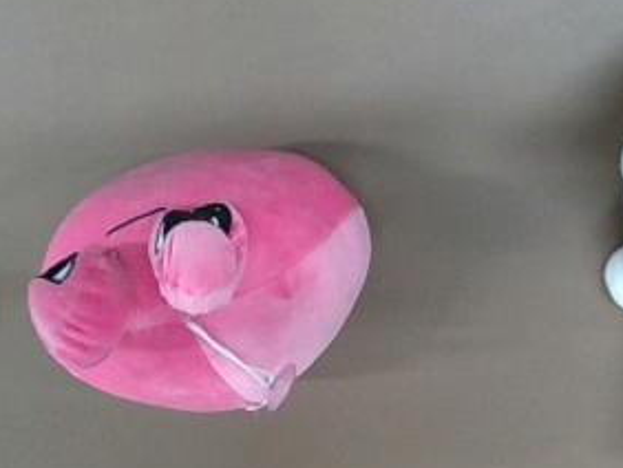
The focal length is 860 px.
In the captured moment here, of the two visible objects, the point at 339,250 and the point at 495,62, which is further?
the point at 495,62

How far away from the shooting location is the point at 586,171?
508 mm

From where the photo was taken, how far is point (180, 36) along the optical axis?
0.534 metres

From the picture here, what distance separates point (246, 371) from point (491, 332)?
18.2 cm

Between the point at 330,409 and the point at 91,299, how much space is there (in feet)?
0.785

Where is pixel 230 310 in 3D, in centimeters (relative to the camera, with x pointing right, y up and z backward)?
(-3.8, -3.7, -41.4)

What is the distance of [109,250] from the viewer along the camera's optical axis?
0.420m

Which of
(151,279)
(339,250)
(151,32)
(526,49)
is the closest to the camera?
(151,279)

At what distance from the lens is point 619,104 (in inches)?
19.50

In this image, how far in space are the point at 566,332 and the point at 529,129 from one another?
5.17 inches

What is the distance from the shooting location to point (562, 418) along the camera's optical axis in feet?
1.798

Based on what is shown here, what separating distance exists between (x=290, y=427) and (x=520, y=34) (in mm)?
297

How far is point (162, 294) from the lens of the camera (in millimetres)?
386

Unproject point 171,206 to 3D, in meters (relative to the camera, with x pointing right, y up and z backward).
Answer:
(-0.068, 0.014, -0.421)

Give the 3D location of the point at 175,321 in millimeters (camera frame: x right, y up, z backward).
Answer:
(-65, -42, -417)

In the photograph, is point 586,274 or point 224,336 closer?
point 224,336

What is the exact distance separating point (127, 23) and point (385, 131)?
6.90 inches

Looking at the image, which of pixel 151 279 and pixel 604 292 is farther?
pixel 604 292

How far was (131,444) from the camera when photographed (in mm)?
610

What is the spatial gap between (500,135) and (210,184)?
0.187 m

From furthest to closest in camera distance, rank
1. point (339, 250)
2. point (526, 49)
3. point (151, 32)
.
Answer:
point (151, 32) > point (526, 49) > point (339, 250)

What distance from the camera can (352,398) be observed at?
0.571 metres

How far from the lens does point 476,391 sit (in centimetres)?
55.5
